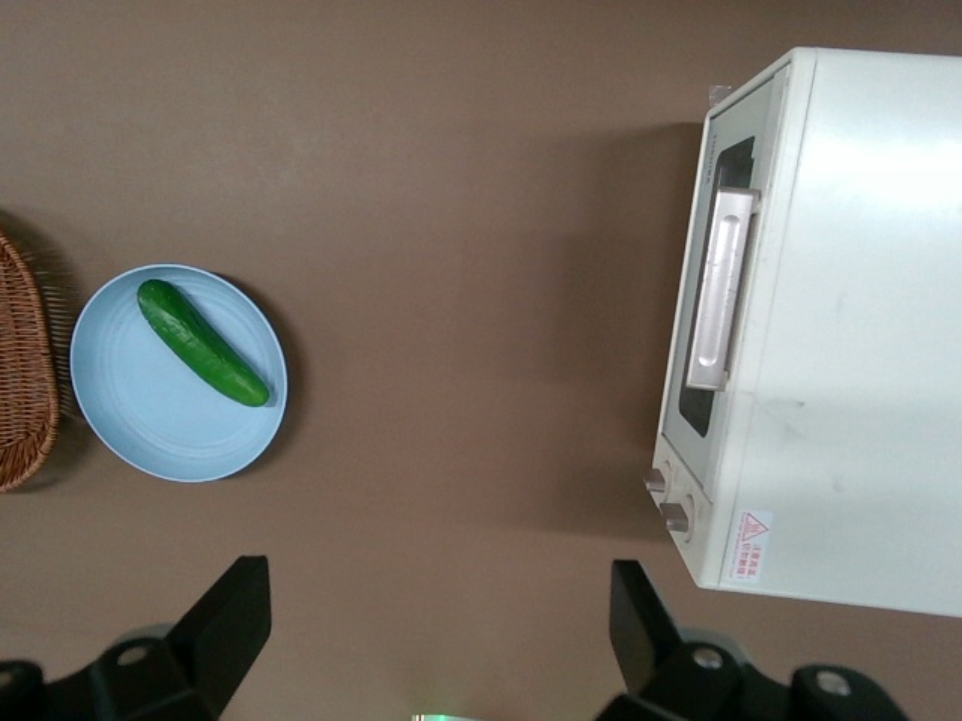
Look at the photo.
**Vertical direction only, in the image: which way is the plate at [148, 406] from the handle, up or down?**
Down

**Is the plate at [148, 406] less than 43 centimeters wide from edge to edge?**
Yep

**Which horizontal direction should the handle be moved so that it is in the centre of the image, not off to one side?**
Left

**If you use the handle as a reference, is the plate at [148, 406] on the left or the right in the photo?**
Left

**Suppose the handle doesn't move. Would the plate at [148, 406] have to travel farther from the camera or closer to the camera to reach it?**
Closer

